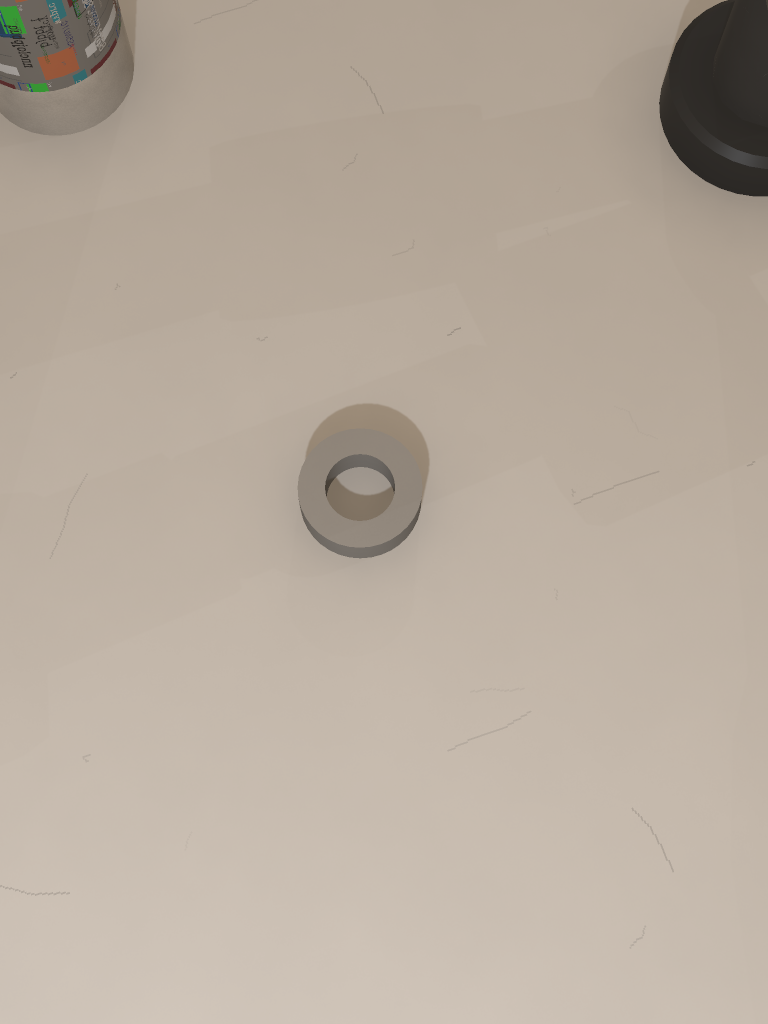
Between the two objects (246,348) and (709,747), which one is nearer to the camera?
(709,747)

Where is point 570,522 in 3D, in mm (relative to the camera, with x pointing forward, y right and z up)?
(704, 87, -5)

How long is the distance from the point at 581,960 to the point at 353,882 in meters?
0.103

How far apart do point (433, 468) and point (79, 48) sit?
0.256 meters

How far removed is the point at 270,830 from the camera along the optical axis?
2.177 feet

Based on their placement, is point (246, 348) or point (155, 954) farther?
point (246, 348)

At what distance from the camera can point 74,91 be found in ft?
2.391

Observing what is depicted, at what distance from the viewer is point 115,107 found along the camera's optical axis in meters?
0.763

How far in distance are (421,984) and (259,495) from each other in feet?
0.759

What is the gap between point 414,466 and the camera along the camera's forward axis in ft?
2.268

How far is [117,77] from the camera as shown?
0.748m

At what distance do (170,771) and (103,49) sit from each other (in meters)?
0.342

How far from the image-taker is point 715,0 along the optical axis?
2.571 ft

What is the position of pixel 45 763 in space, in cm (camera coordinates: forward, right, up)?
(67.2, -15.1, -11.2)

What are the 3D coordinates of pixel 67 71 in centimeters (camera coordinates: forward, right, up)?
(71.2, -15.0, 20.8)

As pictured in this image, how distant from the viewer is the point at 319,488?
2.258 ft

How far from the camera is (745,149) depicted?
0.720 m

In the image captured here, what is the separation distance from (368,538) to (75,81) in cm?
26.3

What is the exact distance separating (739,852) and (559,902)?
8.2cm

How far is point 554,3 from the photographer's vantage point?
2.569ft
